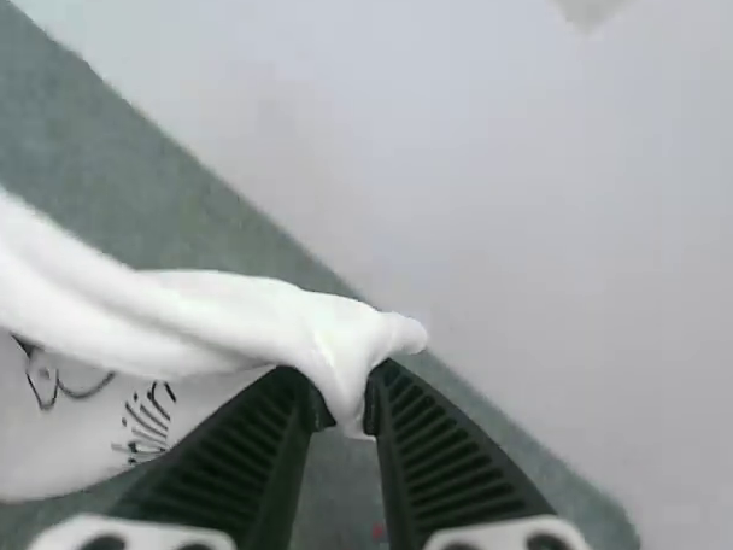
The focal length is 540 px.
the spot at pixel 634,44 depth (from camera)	0.375 m
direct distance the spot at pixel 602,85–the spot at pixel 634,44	0.034 m
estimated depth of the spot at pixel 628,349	0.516 m
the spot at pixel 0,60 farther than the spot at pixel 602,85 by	0.085 m
